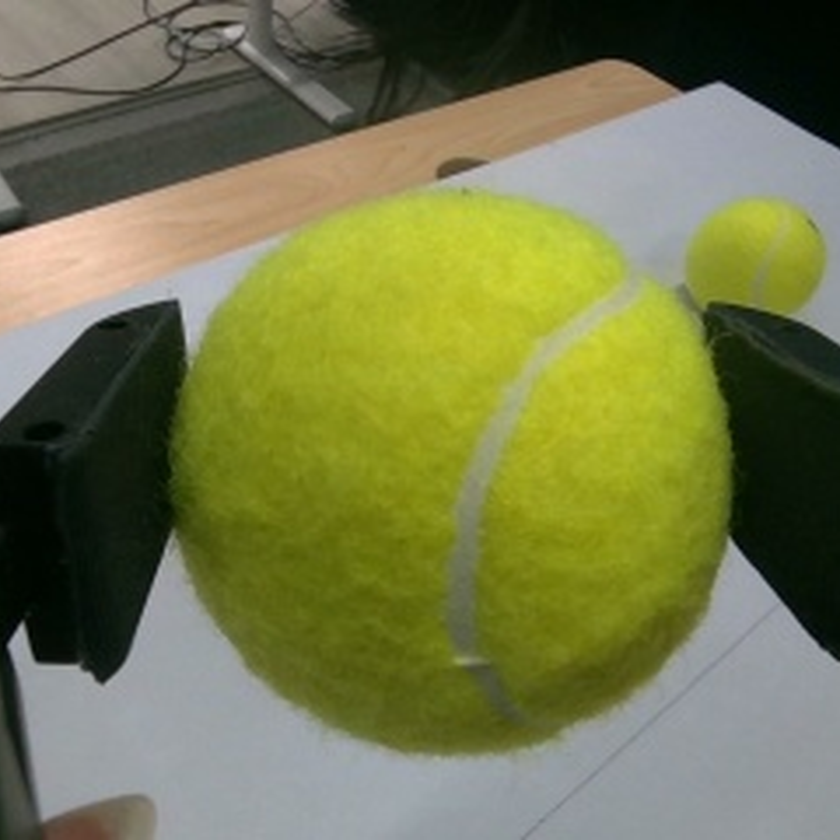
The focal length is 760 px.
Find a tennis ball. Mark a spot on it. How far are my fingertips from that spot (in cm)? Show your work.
Where the fingertips would meet: pixel (424, 387), depth ≈ 10.8 cm
Tennis ball: pixel (449, 449), depth ≈ 6.0 cm
Ahead = object depth − fingertip depth = 6.0 − 10.8 = -4.8 cm
Right of the fingertips ≈ 0.0 cm
Down from the fingertips ≈ 0.7 cm
Straight-line distance = √(ahead² + right² + down²) = √((-4.8)² + 0.0² + 0.7²) = 4.9 cm
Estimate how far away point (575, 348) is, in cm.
6.4
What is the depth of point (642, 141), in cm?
53.7
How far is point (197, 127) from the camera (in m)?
1.79
